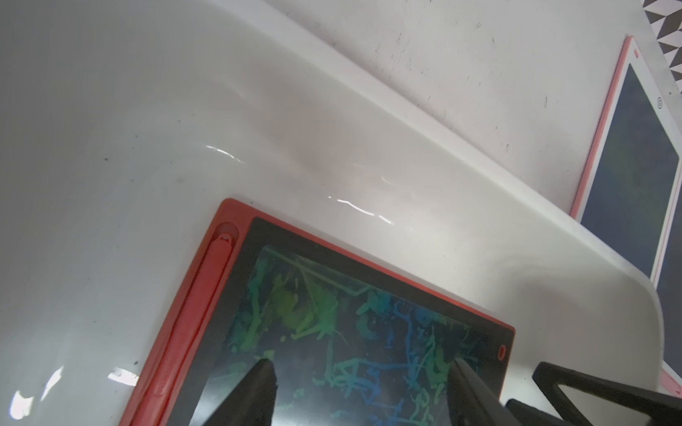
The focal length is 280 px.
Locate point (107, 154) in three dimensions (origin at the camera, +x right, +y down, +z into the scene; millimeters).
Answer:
(-98, -23, 113)

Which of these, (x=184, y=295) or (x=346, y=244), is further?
(x=346, y=244)

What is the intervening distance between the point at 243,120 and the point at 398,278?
125 millimetres

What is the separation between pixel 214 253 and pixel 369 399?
0.402ft

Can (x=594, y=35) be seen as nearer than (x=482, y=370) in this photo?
No

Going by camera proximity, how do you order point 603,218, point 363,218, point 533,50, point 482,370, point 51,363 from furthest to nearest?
1. point 603,218
2. point 533,50
3. point 482,370
4. point 363,218
5. point 51,363

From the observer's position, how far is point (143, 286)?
12.0 cm

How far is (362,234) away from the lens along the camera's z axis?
16.6 centimetres

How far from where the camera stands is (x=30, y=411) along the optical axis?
0.101 meters

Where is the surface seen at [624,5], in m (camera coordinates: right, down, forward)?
(0.337, -0.233, 0.336)

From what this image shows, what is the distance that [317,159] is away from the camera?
5.92 inches

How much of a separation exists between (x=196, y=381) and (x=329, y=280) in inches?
3.12

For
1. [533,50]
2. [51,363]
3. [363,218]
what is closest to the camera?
[51,363]

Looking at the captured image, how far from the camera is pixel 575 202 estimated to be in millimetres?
275

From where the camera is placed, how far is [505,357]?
0.218 metres

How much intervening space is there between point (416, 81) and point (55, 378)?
0.235 metres

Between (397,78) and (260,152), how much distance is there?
0.341 feet

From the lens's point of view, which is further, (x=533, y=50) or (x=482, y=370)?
(x=533, y=50)

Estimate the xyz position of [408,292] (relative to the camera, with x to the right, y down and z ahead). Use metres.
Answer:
(0.043, 0.048, 0.178)

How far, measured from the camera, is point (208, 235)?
0.434 feet

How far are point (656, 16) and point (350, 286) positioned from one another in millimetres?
463

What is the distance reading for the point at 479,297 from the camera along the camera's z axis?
0.207 metres

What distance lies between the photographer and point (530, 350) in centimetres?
23.3
